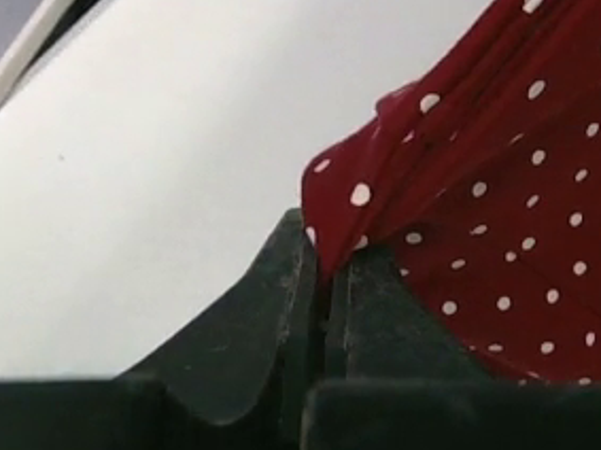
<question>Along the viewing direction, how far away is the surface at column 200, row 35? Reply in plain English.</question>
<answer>446 millimetres.</answer>
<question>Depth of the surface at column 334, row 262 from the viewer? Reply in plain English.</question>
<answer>Its depth is about 117 millimetres.</answer>
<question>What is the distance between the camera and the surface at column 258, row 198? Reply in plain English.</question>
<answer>Maybe 422 millimetres.</answer>
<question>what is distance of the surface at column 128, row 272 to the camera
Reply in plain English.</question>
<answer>Depth: 438 millimetres.</answer>
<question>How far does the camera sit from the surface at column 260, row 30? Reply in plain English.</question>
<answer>The surface at column 260, row 30 sits about 436 millimetres away.</answer>
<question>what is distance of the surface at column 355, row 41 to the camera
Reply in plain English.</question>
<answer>Depth: 419 millimetres.</answer>
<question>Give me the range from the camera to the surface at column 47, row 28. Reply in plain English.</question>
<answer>It's roughly 487 millimetres from the lens.</answer>
